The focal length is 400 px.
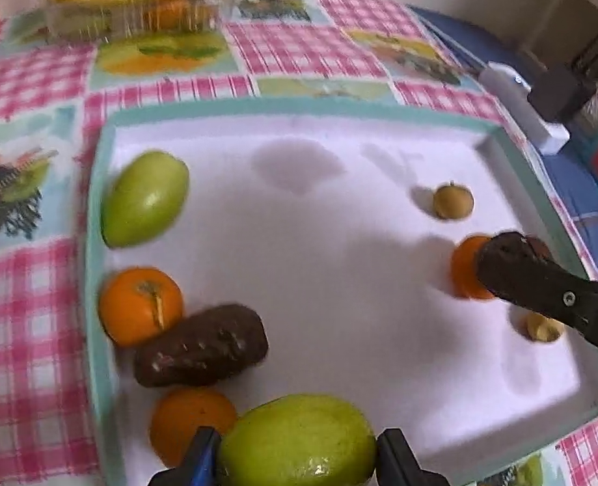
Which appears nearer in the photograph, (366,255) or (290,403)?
(290,403)

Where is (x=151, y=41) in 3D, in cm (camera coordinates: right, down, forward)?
(-12.5, -18.5, 30.5)

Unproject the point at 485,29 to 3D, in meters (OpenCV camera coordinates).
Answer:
(0.301, -0.374, 0.549)

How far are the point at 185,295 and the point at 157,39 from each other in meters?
0.255

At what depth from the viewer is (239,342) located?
14.6cm

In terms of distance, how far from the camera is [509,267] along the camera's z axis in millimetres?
148

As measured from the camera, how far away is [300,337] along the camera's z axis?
18.3cm

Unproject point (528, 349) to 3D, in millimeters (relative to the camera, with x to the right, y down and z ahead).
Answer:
(141, 58, 209)

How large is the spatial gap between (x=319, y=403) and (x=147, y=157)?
0.464 feet

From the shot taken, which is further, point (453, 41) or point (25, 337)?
point (453, 41)

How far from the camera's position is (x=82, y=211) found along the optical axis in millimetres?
202

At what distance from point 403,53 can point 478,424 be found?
35.6 centimetres

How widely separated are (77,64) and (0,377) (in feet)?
0.823

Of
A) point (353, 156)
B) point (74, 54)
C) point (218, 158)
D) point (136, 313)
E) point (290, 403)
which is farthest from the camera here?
point (74, 54)

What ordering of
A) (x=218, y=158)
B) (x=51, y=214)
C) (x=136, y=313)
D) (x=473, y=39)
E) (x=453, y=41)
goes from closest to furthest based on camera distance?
(x=136, y=313), (x=51, y=214), (x=218, y=158), (x=453, y=41), (x=473, y=39)

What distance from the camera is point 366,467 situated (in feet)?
0.311

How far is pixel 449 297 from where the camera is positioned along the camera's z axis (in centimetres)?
21.5

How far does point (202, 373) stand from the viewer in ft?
0.461

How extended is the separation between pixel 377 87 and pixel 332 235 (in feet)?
0.534

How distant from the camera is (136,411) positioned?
0.485 feet

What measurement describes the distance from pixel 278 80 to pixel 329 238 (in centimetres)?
14.4

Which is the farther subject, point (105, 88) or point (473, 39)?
point (473, 39)

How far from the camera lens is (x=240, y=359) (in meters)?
0.147
